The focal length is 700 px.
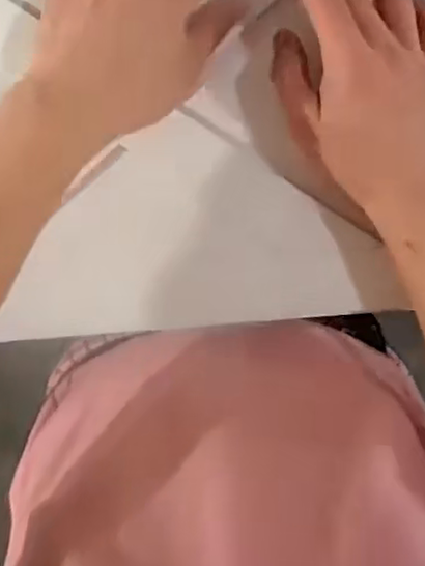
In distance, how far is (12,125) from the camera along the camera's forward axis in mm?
326

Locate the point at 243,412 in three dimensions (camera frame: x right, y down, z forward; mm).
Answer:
(17, 68, 383)

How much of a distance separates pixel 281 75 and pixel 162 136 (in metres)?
0.084

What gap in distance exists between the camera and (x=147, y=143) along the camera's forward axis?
1.421 ft

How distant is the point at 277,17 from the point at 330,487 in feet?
0.861

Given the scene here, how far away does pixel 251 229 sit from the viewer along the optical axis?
43.3 cm

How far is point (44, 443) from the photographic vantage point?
1.644 feet

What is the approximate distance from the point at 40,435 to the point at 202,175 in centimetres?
22.1

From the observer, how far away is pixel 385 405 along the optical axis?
16.55 inches

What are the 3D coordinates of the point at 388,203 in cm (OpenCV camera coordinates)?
(10.1, -4.6, 39.0)

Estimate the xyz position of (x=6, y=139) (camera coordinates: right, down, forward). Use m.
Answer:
(-0.095, -0.067, 0.324)

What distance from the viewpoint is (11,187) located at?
1.069 feet

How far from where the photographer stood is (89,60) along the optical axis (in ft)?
1.103

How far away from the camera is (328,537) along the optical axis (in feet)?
0.990

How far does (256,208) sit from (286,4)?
0.409ft

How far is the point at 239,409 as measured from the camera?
388 millimetres
